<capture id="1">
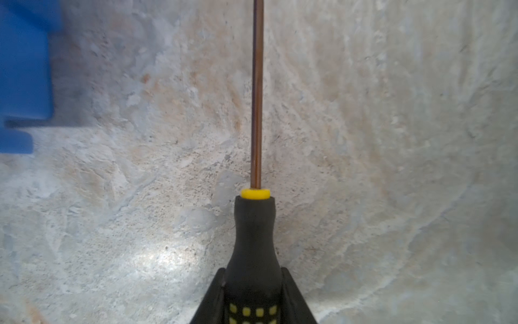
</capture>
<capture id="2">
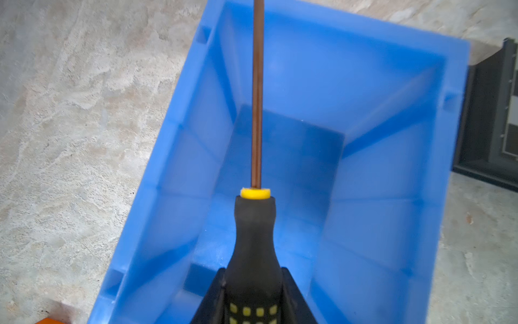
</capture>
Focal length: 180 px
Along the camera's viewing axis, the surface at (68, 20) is 26.8 cm out.
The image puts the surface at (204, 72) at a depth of 11.8 cm.
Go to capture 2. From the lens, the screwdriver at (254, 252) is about 7.9 cm away.
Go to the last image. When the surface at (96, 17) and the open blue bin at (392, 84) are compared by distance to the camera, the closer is the open blue bin at (392, 84).
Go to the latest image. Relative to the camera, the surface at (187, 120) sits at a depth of 11.7 cm.
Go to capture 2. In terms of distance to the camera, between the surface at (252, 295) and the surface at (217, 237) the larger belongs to the surface at (217, 237).
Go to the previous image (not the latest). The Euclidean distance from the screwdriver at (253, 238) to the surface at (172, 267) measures 5.9 cm.
